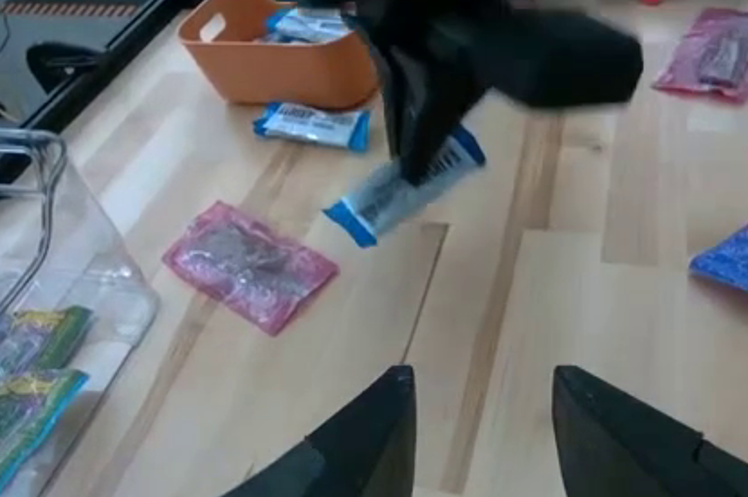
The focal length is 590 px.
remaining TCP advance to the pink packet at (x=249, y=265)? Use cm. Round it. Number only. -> 24
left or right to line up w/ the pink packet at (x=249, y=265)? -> left
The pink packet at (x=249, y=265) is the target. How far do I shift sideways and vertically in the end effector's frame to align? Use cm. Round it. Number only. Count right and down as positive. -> [-12, 5]
